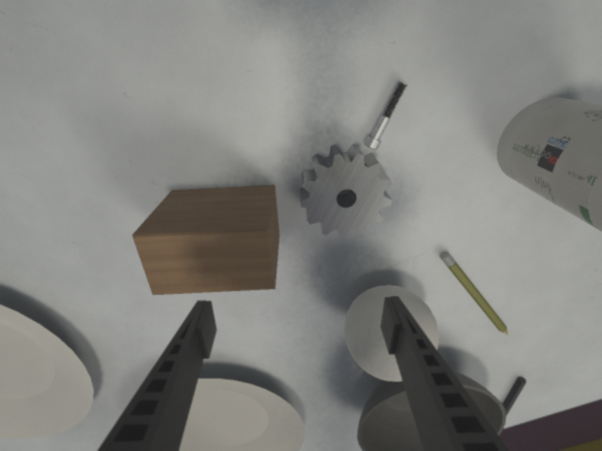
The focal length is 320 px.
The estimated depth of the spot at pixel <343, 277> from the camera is 0.254 meters.
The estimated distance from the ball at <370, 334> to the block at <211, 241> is 0.121 meters.
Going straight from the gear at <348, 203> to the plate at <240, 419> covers 0.270 meters.
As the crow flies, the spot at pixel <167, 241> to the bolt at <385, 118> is 0.139 meters.
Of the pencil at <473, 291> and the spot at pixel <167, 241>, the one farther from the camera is the pencil at <473, 291>.
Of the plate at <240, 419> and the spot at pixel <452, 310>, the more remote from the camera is the plate at <240, 419>.
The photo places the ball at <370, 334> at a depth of 0.211 meters.
